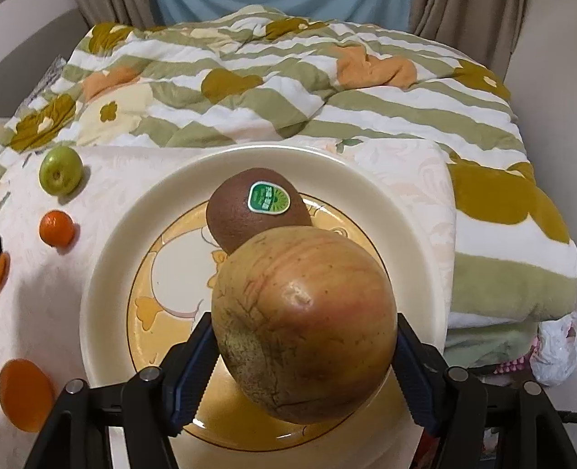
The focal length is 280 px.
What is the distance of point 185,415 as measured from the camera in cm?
6.3

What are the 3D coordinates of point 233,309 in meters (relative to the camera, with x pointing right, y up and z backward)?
(-0.017, -0.023, -0.082)

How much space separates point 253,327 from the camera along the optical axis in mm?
76

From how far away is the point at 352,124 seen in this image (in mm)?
516

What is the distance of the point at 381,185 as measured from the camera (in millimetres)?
153

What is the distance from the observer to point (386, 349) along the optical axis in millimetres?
76

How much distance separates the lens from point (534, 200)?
0.266m

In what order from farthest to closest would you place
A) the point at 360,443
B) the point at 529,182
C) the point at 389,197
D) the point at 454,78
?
the point at 454,78 > the point at 529,182 > the point at 389,197 > the point at 360,443

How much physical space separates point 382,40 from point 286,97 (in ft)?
1.801

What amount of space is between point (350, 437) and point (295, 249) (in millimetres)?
95

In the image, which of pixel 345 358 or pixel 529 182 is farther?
pixel 529 182

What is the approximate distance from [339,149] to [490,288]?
0.811 feet

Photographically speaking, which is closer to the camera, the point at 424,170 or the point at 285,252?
the point at 285,252

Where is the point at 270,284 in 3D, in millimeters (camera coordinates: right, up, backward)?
(-5, -13, -74)

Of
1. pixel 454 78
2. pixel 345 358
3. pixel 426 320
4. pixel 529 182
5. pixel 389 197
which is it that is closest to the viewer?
pixel 345 358

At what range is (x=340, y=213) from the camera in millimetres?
175

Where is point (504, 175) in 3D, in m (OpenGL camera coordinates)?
(0.309, 0.090, -0.308)

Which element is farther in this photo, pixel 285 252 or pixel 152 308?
pixel 152 308

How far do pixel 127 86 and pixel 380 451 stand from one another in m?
0.913

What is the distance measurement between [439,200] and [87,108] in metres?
0.932

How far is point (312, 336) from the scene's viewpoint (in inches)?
2.68

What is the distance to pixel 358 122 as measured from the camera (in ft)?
1.717

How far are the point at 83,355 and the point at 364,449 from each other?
0.498 feet
